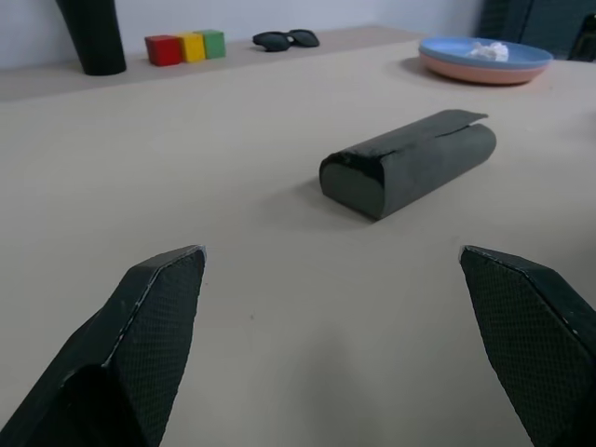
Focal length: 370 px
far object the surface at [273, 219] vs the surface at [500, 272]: surface at [273, 219]
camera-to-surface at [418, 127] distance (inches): 11.1
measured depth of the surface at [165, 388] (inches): 2.8
